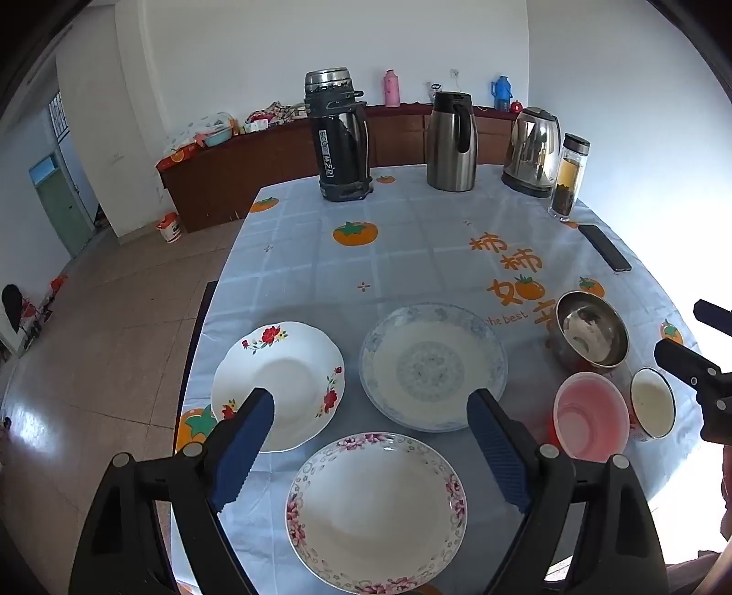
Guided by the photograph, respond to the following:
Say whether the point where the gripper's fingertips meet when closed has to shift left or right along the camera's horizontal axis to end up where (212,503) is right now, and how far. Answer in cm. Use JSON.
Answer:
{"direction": "left", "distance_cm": 4.3}

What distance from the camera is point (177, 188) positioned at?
203.8 cm

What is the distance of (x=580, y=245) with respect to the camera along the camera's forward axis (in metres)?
0.483

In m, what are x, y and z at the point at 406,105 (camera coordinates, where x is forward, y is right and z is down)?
(1.970, 0.332, -1.851)

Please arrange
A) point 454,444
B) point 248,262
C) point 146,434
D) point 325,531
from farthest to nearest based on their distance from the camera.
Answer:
point 146,434
point 248,262
point 454,444
point 325,531

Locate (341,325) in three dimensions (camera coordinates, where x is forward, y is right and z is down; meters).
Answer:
(0.402, -0.039, 0.014)

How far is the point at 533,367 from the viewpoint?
0.324 m

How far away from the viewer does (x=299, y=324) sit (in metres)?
0.371

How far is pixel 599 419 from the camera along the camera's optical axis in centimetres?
24.7

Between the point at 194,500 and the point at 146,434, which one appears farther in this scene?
the point at 146,434

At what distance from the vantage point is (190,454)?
0.068 m

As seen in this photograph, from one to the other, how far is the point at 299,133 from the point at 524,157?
1.927 m

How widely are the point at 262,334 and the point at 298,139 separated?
7.110 feet

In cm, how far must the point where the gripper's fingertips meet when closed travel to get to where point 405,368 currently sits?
21.9

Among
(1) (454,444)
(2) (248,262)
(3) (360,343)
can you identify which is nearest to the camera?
(1) (454,444)

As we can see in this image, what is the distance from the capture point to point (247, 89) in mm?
1796

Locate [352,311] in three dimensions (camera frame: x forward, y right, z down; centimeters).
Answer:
(41.6, -2.4, -0.5)

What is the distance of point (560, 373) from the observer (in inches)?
12.25

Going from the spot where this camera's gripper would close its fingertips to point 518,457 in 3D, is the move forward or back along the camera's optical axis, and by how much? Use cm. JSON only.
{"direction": "back", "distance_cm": 5.9}

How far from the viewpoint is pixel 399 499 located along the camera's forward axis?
24.3cm

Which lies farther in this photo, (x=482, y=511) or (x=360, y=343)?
(x=360, y=343)

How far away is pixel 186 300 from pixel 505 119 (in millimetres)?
3005

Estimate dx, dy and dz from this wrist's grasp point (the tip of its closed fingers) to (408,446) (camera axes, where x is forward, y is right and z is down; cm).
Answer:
(13.1, 4.1, 9.8)

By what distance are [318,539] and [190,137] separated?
285.4 centimetres

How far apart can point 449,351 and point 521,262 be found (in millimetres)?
248

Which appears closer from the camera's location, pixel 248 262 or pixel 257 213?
pixel 248 262

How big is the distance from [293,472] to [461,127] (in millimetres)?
682
